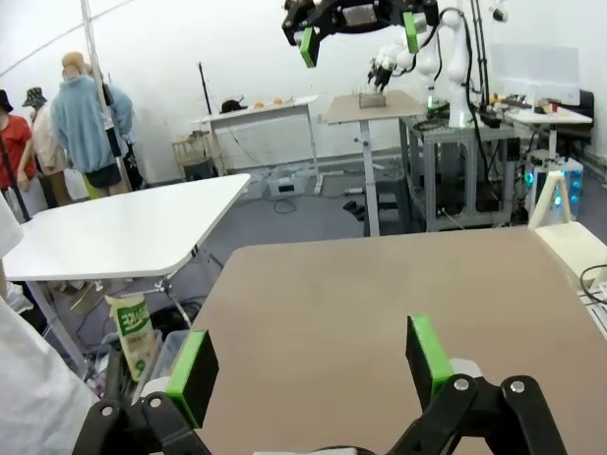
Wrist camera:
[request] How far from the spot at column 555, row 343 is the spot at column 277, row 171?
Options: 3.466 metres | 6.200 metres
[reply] 3.466 metres
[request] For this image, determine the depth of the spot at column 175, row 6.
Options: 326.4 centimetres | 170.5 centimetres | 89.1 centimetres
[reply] 326.4 centimetres
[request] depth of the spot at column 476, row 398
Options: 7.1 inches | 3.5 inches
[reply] 3.5 inches
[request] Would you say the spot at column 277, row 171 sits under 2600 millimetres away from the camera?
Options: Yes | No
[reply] No
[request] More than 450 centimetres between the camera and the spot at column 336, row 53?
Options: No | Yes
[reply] No
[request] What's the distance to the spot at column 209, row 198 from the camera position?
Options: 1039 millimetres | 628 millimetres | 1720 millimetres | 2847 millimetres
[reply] 1039 millimetres
